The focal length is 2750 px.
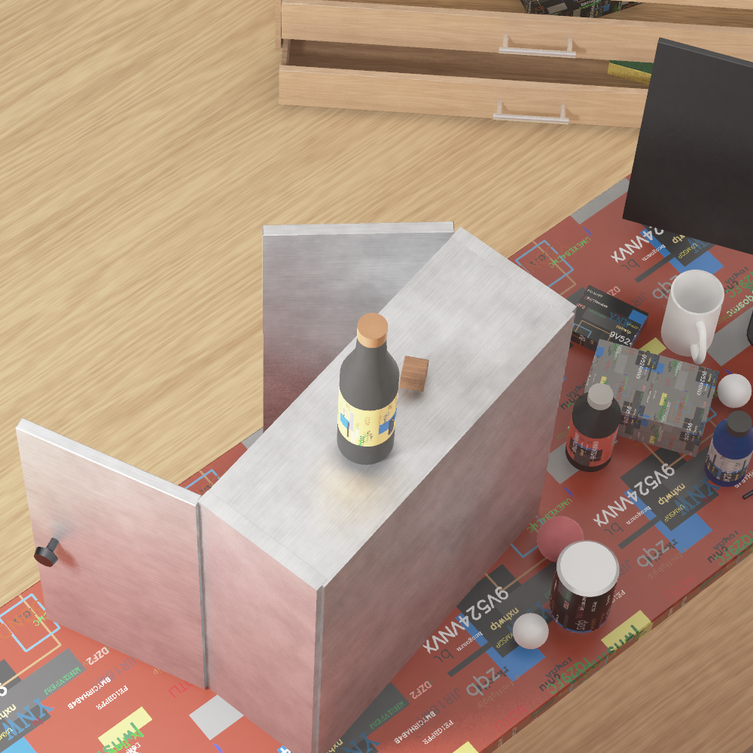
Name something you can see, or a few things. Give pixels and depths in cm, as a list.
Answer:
- ball (530, 631): 325.8 cm

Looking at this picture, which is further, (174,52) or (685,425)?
(174,52)

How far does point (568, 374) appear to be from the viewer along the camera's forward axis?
3482mm

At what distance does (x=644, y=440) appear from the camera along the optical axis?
3432 mm

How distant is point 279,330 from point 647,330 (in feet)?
1.86

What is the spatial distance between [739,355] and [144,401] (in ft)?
3.83

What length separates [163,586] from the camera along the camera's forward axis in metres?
3.05

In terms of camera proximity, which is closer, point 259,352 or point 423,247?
point 423,247

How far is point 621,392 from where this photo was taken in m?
3.40

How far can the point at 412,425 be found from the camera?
2895 millimetres

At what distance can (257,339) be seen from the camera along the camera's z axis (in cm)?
439.0

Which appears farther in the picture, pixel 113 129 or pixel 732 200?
pixel 113 129

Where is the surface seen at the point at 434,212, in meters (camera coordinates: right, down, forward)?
(0.096, -0.269, 4.522)

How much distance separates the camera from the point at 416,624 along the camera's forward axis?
3.20 meters

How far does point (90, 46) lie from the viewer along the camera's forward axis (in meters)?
4.67

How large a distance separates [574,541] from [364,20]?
56.43 inches

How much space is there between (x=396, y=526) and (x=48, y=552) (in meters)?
0.42

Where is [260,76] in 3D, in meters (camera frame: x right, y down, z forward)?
(-0.195, -0.506, 4.648)
